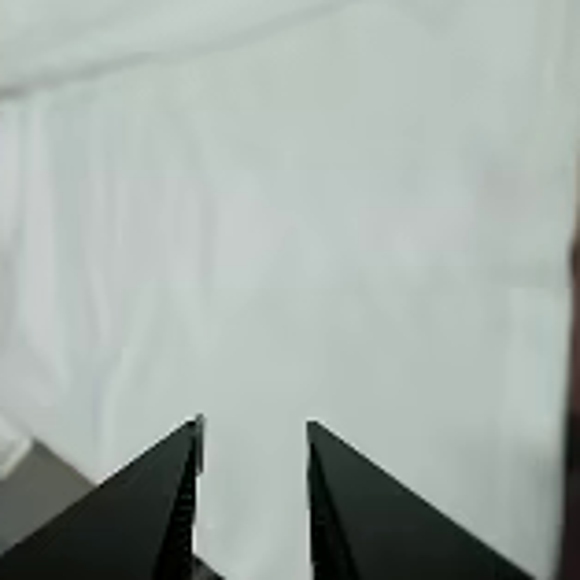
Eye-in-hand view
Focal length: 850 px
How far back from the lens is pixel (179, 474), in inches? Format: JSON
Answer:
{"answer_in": 6.5}
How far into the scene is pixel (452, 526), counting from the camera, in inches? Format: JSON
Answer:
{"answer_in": 5.6}
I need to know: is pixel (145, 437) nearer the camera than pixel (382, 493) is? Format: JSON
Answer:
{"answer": false}
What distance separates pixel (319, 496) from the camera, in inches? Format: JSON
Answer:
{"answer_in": 7.0}
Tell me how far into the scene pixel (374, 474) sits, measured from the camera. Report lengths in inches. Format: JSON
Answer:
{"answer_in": 6.5}
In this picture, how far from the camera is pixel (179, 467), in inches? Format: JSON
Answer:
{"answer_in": 6.6}
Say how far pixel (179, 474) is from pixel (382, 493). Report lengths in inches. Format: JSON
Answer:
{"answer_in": 1.6}
